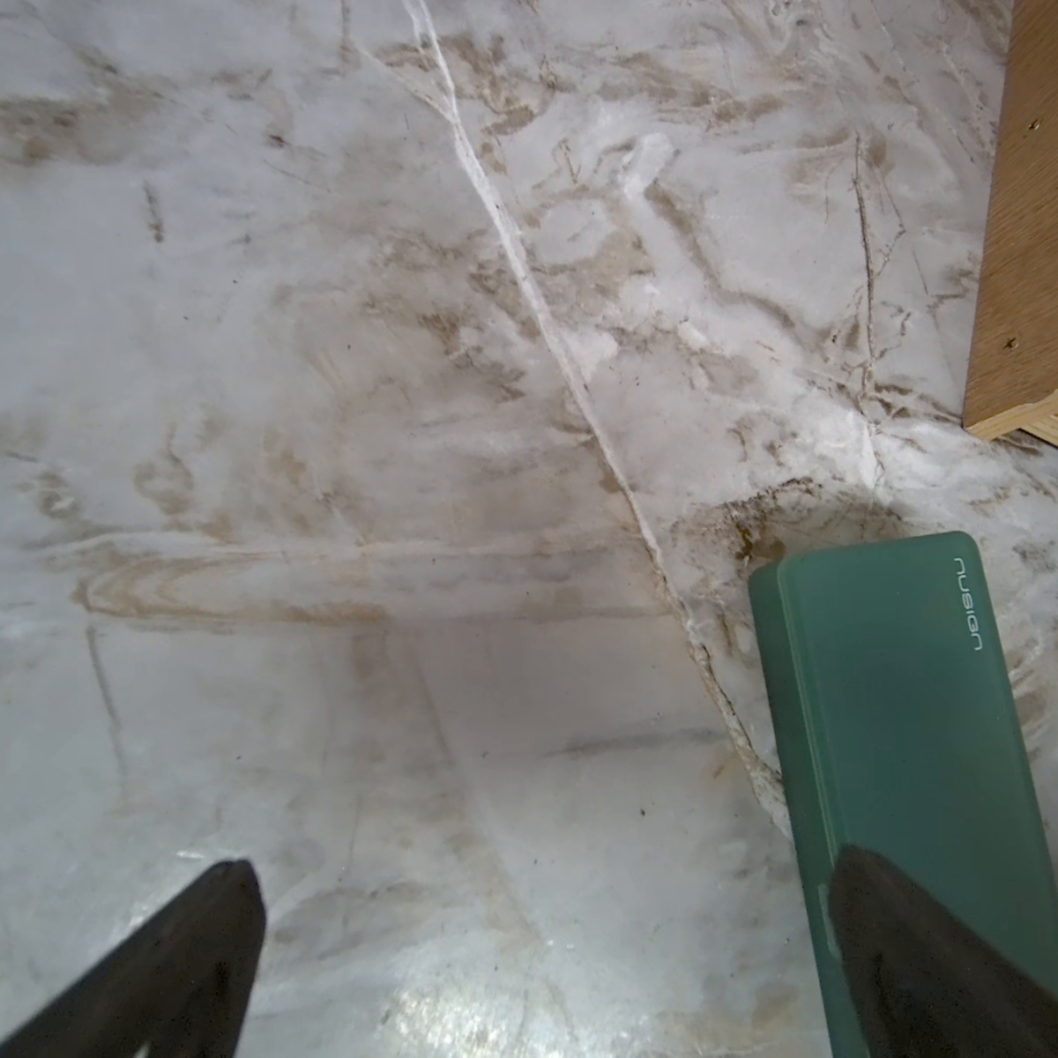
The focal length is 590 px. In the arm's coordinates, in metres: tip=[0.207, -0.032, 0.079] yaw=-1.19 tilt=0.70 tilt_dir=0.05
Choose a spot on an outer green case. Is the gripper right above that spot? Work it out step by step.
Outer green case: at (877, 629)
Spot straight below the gripper: (480, 794)
Gap right in the image ≈ 0.111 m
Gap up in the image ≈ 0.042 m
Image right, in the arm's axes = (cos(yaw), sin(yaw)) = (cos(-1.19), sin(-1.19)) = (0.372, -0.928)
Image up, in the arm's axes = (-sin(yaw), cos(yaw)) = (0.928, 0.372)
Move = gap right × image right + gap up × image up = 0.111 × (0.372, -0.928) + 0.042 × (0.928, 0.372) = (0.080, -0.087) m
Goal = tip + move = (0.207, -0.032) + (0.080, -0.087) = (0.287, -0.119) m
Distance to move = √(0.080² + (-0.087)²) = 0.118 m
Lined up (within 0.02 m)? 0.118 ≥ 0.02, so no
